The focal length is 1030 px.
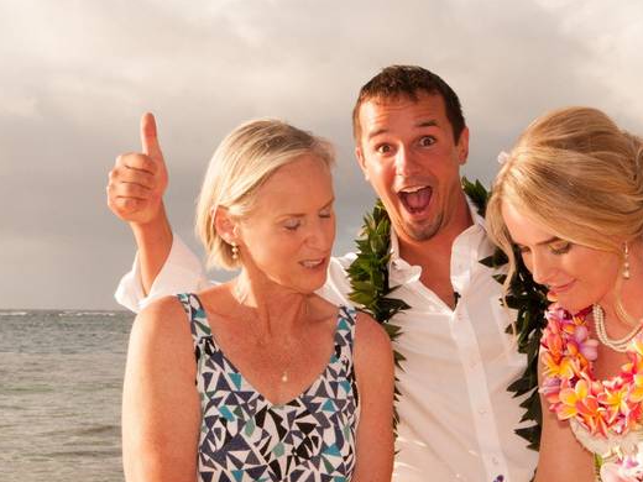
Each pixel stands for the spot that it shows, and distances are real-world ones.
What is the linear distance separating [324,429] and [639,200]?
3.84 ft

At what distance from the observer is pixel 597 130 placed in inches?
122

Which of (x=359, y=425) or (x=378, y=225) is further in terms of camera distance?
(x=378, y=225)

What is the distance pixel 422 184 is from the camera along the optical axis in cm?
420

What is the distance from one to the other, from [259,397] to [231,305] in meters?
0.32

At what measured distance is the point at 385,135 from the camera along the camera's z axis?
431 centimetres

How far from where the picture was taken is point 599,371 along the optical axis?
127 inches

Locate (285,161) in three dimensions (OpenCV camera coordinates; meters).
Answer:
(-0.10, -0.21, 2.80)

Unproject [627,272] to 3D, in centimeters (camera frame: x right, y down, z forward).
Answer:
(96, 10, 317)

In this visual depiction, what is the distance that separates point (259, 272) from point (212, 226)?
0.61 ft

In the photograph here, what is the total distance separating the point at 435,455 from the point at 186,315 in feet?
4.70

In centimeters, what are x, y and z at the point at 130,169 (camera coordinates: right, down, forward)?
(-60, -22, 335)

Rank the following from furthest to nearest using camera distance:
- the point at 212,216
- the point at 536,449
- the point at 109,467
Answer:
the point at 109,467 → the point at 536,449 → the point at 212,216

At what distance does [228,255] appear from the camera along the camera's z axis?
298 cm

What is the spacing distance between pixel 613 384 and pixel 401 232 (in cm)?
140

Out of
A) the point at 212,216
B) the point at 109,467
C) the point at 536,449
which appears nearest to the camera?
the point at 212,216

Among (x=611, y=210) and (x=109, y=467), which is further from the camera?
(x=109, y=467)

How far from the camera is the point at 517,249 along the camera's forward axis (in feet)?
13.2

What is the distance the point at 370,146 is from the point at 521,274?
87 cm

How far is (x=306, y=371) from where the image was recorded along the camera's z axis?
2.89m

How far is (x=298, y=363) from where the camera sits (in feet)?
9.50

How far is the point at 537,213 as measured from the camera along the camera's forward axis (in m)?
3.00
